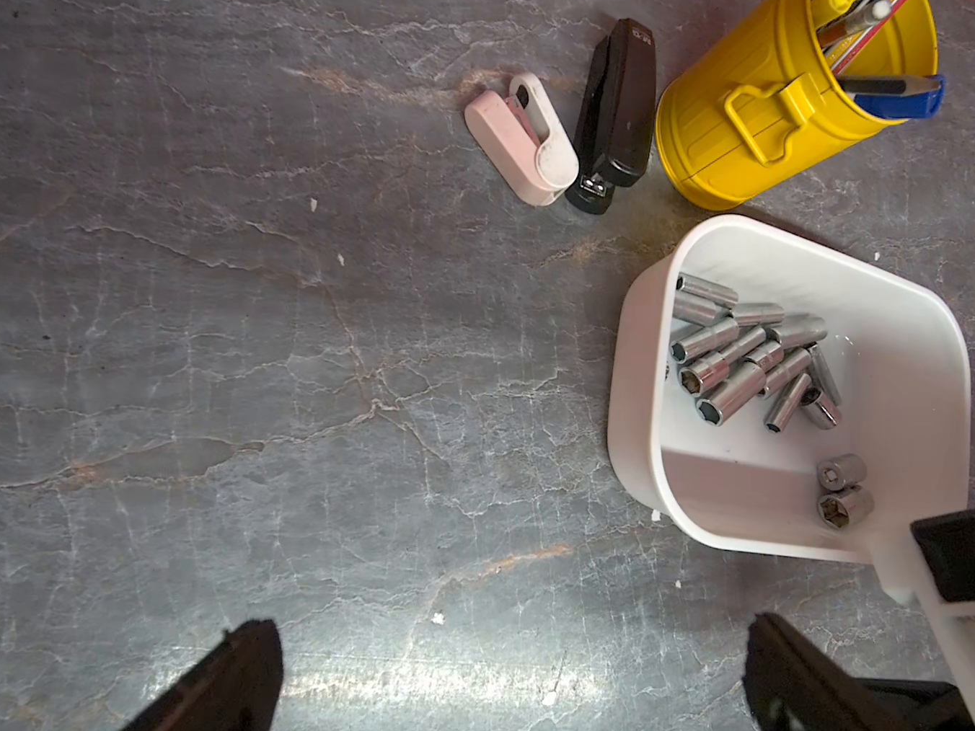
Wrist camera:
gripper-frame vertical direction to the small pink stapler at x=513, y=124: Up.
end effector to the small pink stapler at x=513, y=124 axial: 23.3 centimeters.
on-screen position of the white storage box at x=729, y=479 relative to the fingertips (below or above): Above.
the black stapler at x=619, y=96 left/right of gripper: Right.
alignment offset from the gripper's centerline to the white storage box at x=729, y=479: Right by 14.6 centimeters / down by 12.1 centimeters.
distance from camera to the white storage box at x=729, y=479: 32.3 centimeters.
